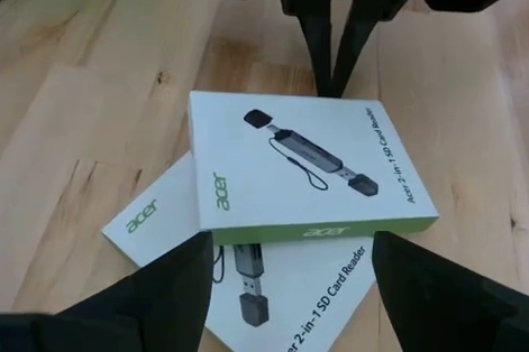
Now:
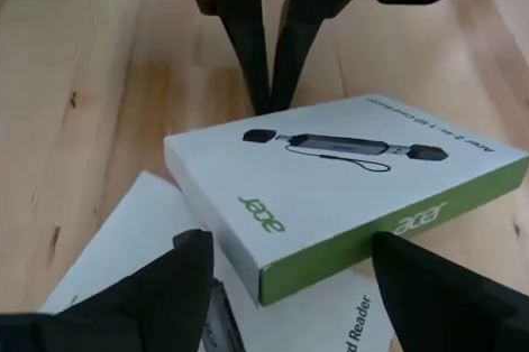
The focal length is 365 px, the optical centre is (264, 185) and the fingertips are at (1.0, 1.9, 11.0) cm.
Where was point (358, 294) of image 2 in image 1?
[355, 243]
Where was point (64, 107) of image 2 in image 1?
[153, 82]
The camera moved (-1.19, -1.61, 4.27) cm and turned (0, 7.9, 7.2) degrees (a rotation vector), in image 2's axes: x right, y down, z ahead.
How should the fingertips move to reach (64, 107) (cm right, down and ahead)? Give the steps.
Same point in image 1: (153, 82)
Lens distortion: small
Without the rotation = (153, 82) rotated by (0, -7.9, -7.2) degrees = (82, 95)
Shift in x = 82 - 64 = 18 px
Pixels from centre = 82 - 264 = -182 px
Depth = (focal length × move right - pixels from centre × move ahead) / shift = (365 × (-1.19) - (-182) × 4.27) / 18 = (-434.35 - (-777.14)) / 18 = 342.79 / 18 = 19.0 cm
Right of the camera = (x - centre x) × depth / focal length = (64 - 264) × 19.0 / 365 = -10.4 cm
Down from the camera = (y - centre y) × depth / focal length = (107 - 185) × 19.0 / 365 = -4.1 cm
Offset = (right, down, depth) - fingertips = (-10.4, -4.1, 19.0) - (1.0, 1.9, 11.0) = (-11.4, -6.0, 8.0) cm
Between the fingers? no
